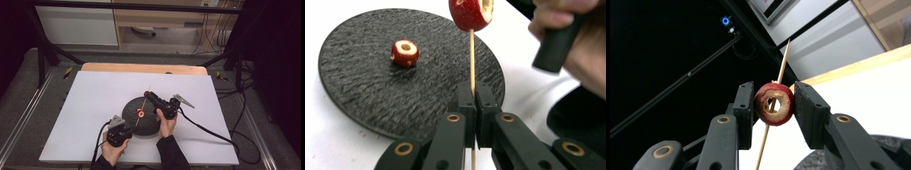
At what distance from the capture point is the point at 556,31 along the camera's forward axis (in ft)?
0.484

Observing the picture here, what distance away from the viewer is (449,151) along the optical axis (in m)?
0.052

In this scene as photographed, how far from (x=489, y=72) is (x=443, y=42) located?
8.4 cm

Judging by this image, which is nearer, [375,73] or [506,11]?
[375,73]

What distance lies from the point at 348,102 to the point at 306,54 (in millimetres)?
92

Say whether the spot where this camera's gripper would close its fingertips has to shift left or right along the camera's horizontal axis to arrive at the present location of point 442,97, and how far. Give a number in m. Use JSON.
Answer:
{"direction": "left", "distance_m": 0.024}

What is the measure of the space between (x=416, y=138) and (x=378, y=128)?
31 mm

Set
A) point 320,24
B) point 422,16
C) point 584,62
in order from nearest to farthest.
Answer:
1. point 584,62
2. point 320,24
3. point 422,16

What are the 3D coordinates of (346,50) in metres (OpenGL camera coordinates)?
(-0.114, 0.036, -0.160)

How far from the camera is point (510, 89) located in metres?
0.236

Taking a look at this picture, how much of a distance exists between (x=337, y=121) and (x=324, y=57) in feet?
0.201

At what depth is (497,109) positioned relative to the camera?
75 millimetres

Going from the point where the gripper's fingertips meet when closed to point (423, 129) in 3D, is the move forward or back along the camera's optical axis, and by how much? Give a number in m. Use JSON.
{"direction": "forward", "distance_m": 0.021}

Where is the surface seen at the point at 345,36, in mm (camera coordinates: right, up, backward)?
(-121, 54, -168)

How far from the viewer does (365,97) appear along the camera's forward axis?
137 mm

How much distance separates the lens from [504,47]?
309 millimetres

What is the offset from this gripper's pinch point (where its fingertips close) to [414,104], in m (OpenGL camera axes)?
(-0.051, -0.012, -0.041)

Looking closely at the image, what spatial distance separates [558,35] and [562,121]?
0.099 meters

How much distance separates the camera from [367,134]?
135 mm

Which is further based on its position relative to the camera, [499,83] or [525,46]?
[525,46]

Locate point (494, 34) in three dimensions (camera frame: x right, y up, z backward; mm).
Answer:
(83, 109, -330)

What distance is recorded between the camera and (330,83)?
12.9 cm

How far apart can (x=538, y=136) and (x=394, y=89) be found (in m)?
0.184

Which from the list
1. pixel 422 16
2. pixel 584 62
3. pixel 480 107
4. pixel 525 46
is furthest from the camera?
pixel 525 46

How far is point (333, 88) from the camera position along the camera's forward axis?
0.128 meters

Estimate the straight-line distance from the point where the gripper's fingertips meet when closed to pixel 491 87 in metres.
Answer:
0.092

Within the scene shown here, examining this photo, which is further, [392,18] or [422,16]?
[422,16]
